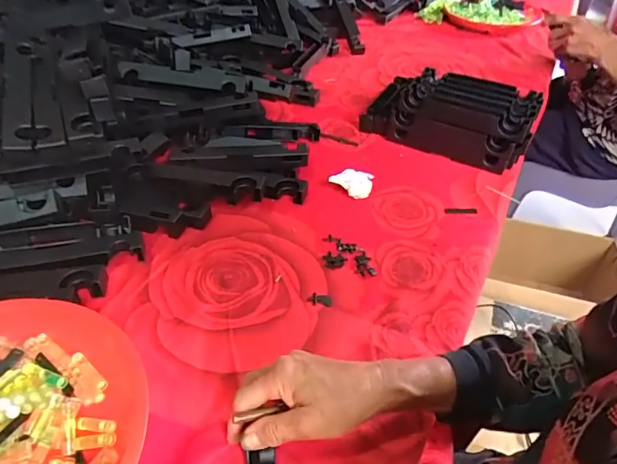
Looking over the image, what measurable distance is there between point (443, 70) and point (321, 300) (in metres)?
0.734

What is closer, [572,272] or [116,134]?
[116,134]

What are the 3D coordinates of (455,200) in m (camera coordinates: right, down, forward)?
(0.217, -0.047, 0.671)

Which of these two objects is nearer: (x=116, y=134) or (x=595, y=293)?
(x=116, y=134)

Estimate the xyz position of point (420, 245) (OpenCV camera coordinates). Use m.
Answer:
(0.146, 0.017, 0.591)

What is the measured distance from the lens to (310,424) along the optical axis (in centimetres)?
33.0

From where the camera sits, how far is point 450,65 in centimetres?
98.8

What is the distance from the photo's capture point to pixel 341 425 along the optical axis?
33.1 centimetres

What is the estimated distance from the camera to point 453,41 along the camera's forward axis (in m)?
1.103

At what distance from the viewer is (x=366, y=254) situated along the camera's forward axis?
0.575 meters

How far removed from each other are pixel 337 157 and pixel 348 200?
0.376 feet

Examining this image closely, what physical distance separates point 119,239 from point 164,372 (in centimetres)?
18.4

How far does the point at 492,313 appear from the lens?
2.939 ft

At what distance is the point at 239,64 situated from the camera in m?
0.915

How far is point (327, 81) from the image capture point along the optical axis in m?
0.959

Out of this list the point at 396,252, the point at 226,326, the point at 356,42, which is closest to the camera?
the point at 226,326

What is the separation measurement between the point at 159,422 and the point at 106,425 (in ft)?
0.147

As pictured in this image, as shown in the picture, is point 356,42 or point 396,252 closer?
point 396,252

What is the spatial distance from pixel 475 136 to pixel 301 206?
0.998 feet

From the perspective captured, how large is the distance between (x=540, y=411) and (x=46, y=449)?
39.9 cm

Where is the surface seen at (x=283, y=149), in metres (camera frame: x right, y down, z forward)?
(-0.037, -0.123, 0.679)

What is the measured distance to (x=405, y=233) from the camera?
606mm

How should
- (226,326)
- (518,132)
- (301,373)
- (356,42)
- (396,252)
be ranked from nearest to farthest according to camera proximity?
(301,373) < (226,326) < (396,252) < (518,132) < (356,42)
